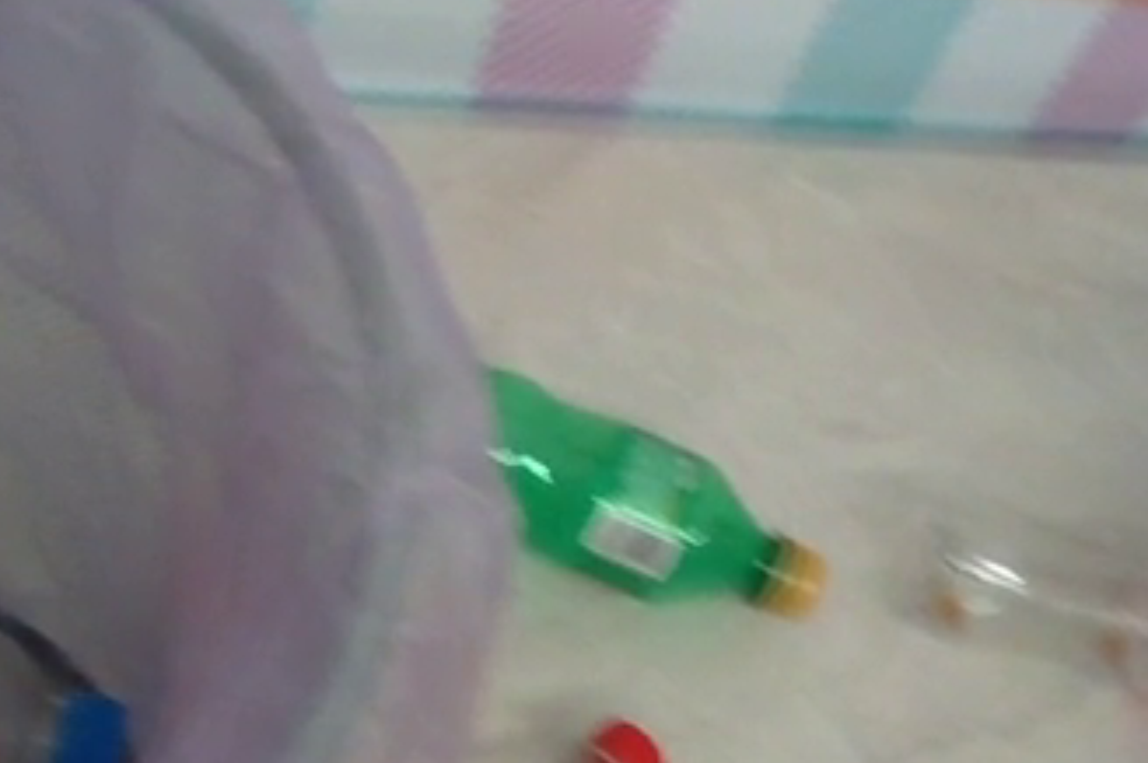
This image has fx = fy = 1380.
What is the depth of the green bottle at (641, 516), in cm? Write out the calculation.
Physical size ≈ 5.6 cm
Edge pixels: (612, 582), (673, 445)
Size in the image = √((673 - 612)² + (582 - 445)²) = 150 px
Depth = focal length × physical size / size in the image = 1380 × 5.6 / 150 = 51.5 cm
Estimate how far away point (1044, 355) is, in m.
0.70
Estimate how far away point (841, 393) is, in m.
0.65
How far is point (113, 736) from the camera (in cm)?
41.7
